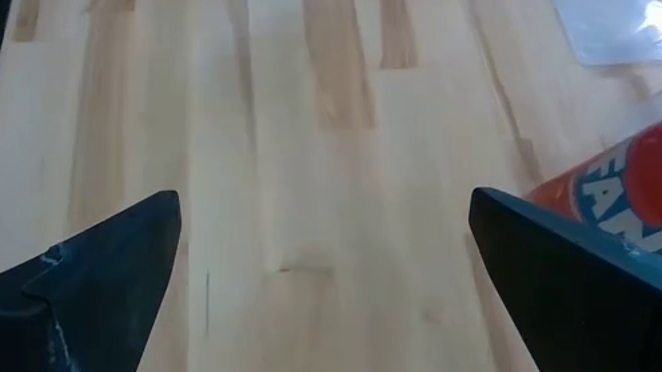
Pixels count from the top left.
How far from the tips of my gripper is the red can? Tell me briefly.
161 mm.
